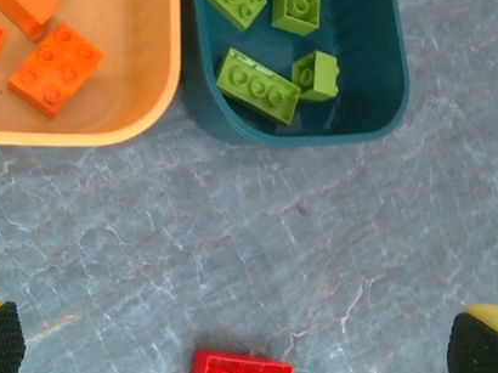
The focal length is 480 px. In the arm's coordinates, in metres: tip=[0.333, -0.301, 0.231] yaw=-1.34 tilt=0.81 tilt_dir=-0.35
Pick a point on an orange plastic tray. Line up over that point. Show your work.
Orange plastic tray: pixel (165, 39)
Where the gripper would land: (56, 274)
Gap right in the image ≈ 0.042 m
Gap up in the image ≈ 0.131 m
Image right, in the arm's axes = (cos(yaw), sin(yaw)) = (cos(-1.34), sin(-1.34)) = (0.229, -0.973)
Image up, in the arm's axes = (-sin(yaw), cos(yaw)) = (0.973, 0.229)
Move = gap right × image right + gap up × image up = 0.042 × (0.229, -0.973) + 0.131 × (0.973, 0.229) = (0.137, -0.011) m
Target = tip + move = (0.333, -0.301) + (0.137, -0.011) = (0.470, -0.312) m
Length of the move = √(0.137² + (-0.011)²) = 0.137 m
Lined up already (within 0.02 m)? 0.137 ≥ 0.02, so no
